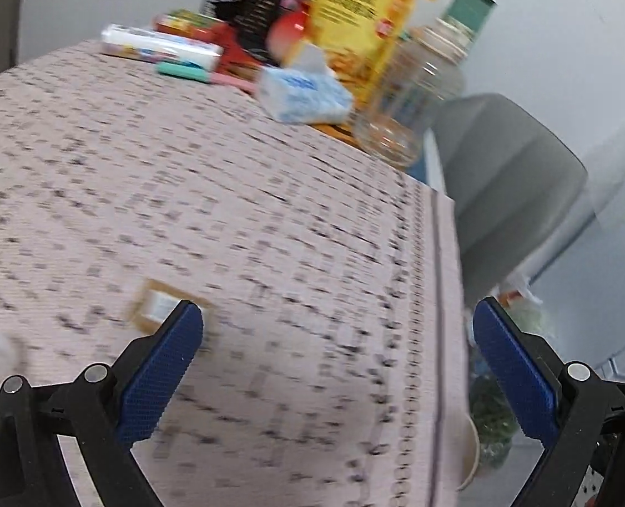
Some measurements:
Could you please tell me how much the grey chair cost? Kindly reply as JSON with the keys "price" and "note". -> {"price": null, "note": "The price of the chair can't be told from the photo."}
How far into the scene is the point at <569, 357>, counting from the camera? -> About 82.9cm.
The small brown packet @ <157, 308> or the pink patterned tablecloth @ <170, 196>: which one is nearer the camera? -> The small brown packet.
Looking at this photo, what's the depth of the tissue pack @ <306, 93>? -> About 43.8cm.
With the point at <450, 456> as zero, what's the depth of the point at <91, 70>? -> About 14.1cm.
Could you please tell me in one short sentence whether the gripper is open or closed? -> The gripper is open.
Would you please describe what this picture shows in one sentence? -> A gripper with blue pads is held over a table with a patterned cloth, with a clear bottle, a yellow packet and other small items at the far end and a grey chair beside it.
